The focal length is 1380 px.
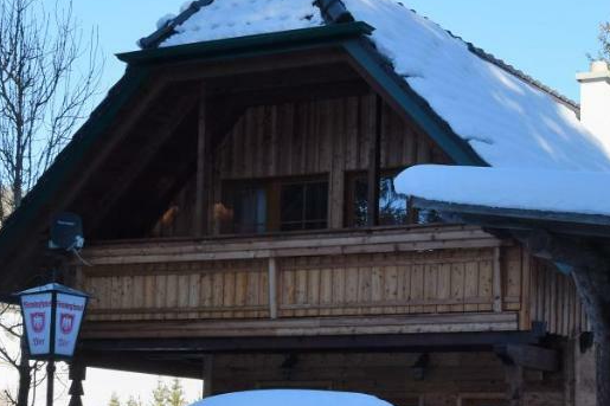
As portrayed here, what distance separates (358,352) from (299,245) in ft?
7.23

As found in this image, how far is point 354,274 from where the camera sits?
15915 mm

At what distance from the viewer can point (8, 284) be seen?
18.8 meters

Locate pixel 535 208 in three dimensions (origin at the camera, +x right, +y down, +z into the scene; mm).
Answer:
(1897, 48, 11246)

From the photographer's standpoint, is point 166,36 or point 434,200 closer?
point 434,200

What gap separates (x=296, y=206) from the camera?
724 inches

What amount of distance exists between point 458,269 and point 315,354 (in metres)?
3.46

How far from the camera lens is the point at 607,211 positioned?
10.8m

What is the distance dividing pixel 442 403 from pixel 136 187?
16.6 ft

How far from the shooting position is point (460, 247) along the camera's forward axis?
49.7 ft

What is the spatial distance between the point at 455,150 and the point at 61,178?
543 cm

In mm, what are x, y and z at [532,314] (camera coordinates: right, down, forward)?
(2445, 1196, 14680)

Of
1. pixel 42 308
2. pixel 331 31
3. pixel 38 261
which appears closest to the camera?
pixel 42 308

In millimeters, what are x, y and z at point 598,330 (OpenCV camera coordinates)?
(2694, 1172, 12494)

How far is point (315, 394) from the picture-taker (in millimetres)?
11047

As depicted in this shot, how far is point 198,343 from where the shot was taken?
1705 centimetres

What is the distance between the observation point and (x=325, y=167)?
17900 millimetres

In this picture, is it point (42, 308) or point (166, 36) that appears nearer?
point (42, 308)

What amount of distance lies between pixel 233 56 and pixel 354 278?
9.89 feet

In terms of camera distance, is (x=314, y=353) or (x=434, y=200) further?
(x=314, y=353)

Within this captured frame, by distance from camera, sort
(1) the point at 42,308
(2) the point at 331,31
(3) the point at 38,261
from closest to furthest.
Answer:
(1) the point at 42,308, (2) the point at 331,31, (3) the point at 38,261

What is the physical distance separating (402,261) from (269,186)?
3459 mm

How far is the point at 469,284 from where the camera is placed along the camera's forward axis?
15042 millimetres
